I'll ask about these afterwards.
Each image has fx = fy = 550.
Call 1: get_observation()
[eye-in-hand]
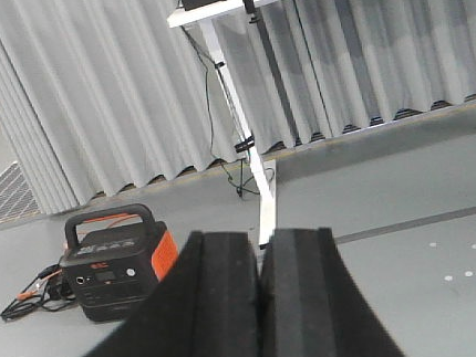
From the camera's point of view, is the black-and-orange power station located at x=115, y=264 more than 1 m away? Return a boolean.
true
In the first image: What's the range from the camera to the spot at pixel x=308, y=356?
I'd estimate 0.09 m.
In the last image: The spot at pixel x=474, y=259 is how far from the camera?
It's roughly 1.51 m from the lens.
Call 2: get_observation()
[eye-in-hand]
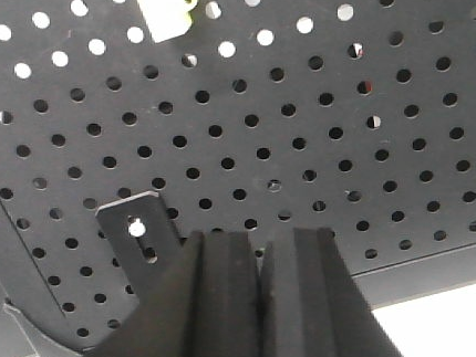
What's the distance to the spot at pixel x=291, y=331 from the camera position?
The camera is 0.08 m from the spot at pixel x=291, y=331.
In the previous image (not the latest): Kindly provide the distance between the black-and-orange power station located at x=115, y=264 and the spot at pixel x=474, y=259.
Estimated: 1.03 m.
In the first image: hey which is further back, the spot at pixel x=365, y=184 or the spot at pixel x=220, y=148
I think the spot at pixel x=220, y=148.
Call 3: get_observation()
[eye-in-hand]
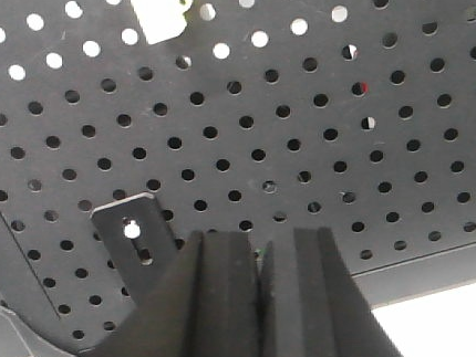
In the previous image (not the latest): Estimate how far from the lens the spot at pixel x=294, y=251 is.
0.10 m from the camera.
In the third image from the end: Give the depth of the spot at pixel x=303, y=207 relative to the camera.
Somewhere near 2.06 m.
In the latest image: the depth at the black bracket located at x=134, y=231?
0.24 m.
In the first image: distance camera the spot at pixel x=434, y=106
I'd estimate 2.40 m.
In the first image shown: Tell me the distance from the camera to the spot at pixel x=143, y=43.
About 2.36 m from the camera.
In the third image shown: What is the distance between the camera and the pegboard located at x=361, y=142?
Depth: 0.22 m.
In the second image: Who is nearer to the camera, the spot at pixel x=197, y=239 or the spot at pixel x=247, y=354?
Pretty sure it's the spot at pixel x=247, y=354.
